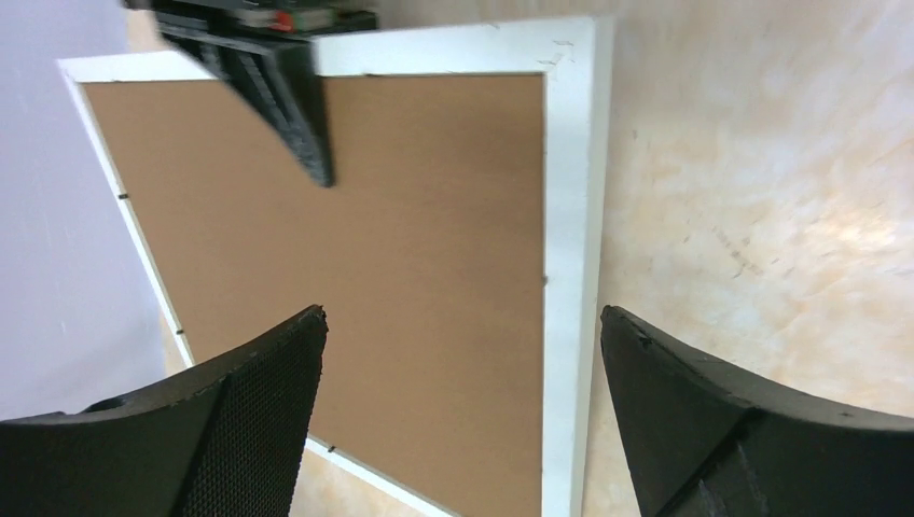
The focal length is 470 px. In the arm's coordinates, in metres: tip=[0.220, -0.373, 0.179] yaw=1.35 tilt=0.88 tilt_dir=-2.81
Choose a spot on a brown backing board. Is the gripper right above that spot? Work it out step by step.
Brown backing board: at (407, 247)
Spot straight below the gripper: (556, 278)
Error right in the picture ≈ -0.087 m
Error up in the picture ≈ 0.008 m
Picture right, in the arm's axes = (cos(yaw), sin(yaw)) = (cos(1.35), sin(1.35)) = (0.219, 0.976)
Picture up, in the arm's axes = (-sin(yaw), cos(yaw)) = (-0.976, 0.219)
Move = error right × picture right + error up × picture up = -0.087 × (0.219, 0.976) + 0.008 × (-0.976, 0.219) = (-0.027, -0.083) m
Target = tip + move = (0.220, -0.373) + (-0.027, -0.083) = (0.193, -0.456) m
Distance to move = √((-0.027)² + (-0.083)²) = 0.087 m
Lined up (within 0.02 m)? 0.087 ≥ 0.02, so no
